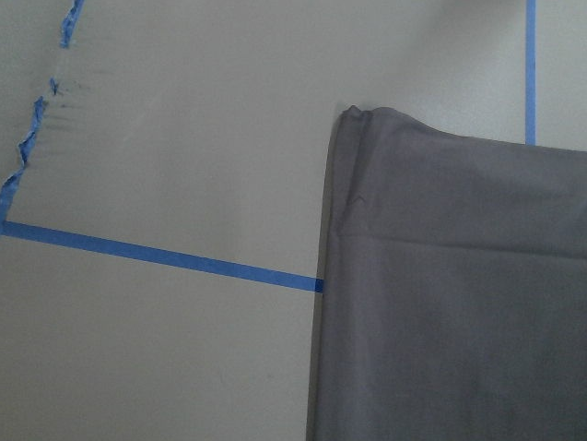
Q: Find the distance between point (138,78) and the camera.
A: 34 cm
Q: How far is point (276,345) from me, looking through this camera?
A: 30 cm
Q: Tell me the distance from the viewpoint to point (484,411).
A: 31 cm
